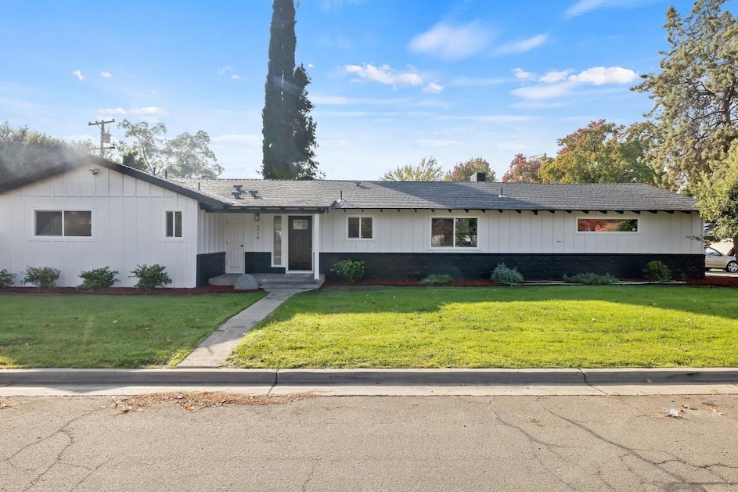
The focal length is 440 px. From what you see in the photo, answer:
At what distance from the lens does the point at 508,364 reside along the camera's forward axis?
6.06 meters

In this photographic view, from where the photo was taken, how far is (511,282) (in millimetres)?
15235

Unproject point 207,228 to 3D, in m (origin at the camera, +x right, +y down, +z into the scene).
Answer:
(-5.38, -0.60, 14.92)

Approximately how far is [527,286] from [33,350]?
13.0 metres

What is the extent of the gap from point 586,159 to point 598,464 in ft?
118

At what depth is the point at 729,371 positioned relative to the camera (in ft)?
19.3

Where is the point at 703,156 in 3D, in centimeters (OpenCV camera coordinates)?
(1498, -398, 1960)

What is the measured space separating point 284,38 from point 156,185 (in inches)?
1011

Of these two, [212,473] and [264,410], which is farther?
[264,410]

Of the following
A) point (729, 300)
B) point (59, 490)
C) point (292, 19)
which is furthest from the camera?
point (292, 19)

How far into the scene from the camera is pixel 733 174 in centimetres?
1448

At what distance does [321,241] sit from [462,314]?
27.5 feet

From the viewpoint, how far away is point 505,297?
466 inches

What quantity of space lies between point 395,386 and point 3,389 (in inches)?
191

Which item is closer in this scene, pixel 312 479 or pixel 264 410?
pixel 312 479

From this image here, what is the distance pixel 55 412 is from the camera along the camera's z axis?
15.6ft

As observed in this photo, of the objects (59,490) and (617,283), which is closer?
(59,490)

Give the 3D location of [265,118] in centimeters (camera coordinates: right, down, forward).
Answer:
(-813, -1007, 3518)

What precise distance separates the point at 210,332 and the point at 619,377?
6.50m

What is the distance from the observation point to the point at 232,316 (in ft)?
31.0

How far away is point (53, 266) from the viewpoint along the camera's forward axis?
555 inches

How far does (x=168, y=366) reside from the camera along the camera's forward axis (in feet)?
19.8

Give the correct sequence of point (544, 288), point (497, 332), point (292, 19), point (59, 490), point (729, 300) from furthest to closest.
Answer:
point (292, 19) → point (544, 288) → point (729, 300) → point (497, 332) → point (59, 490)
